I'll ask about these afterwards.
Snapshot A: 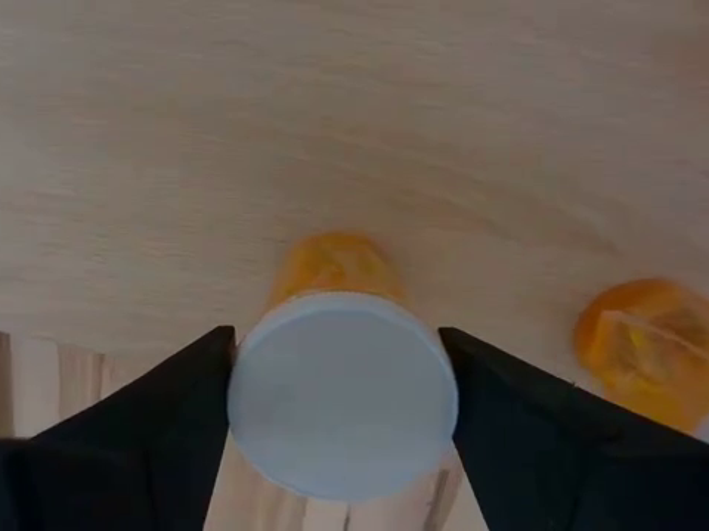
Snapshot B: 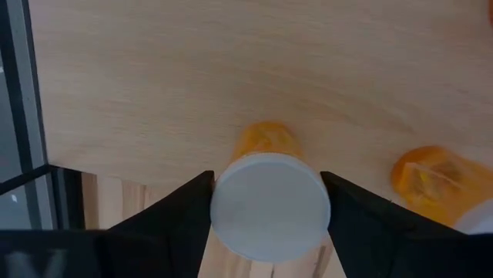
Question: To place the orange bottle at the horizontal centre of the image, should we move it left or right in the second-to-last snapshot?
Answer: left

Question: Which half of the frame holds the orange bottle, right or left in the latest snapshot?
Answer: right

